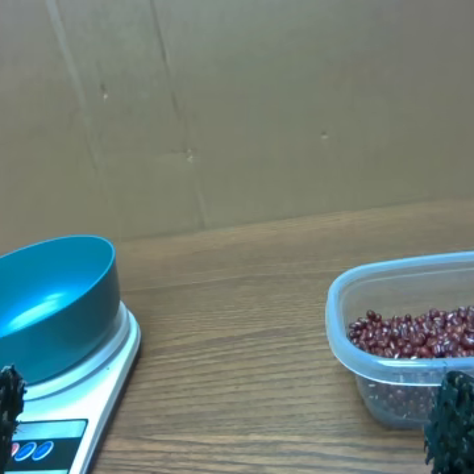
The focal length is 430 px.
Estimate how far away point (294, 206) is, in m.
0.623
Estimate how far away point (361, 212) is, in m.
0.596
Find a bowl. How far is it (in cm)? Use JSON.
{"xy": [59, 289], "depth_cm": 44.7}
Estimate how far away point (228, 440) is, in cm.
30.6
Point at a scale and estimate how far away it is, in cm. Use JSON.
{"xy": [71, 400], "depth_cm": 34.1}
